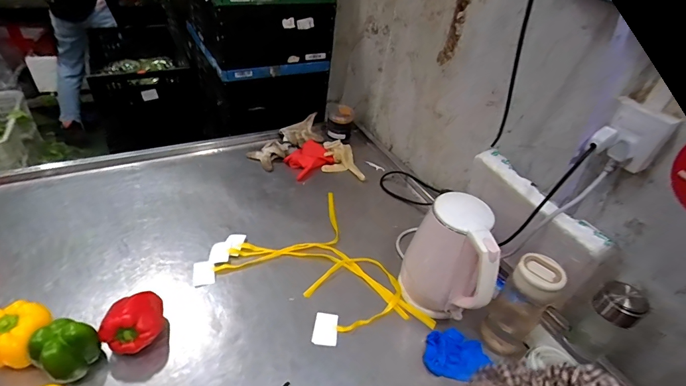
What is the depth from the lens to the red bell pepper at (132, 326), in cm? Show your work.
Opposite edges: (100, 324), (166, 324)
Physical size across the view ≈ 11.2 cm
Size in pixels = 166 − 100 = 66 px
Focal length ≈ 380 px
Depth = focal length × physical size ÷ size in pixels = 380 × 11.2 ÷ 66 = 64.5 cm
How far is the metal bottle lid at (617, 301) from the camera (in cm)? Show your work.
Opposite edges: (600, 288), (641, 318)
Physical size across the view ≈ 7.9 cm
Size in pixels = √((641 − 600)² + (318 − 288)²) = 51 px
Depth = focal length × physical size ÷ size in pixels = 380 × 7.9 ÷ 51 = 58.9 cm
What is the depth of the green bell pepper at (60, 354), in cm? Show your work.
Opposite edges: (27, 350), (101, 350)
Physical size across the view ≈ 11.6 cm
Size in pixels = 101 − 27 = 74 px
Depth = focal length × physical size ÷ size in pixels = 380 × 11.6 ÷ 74 = 59.6 cm
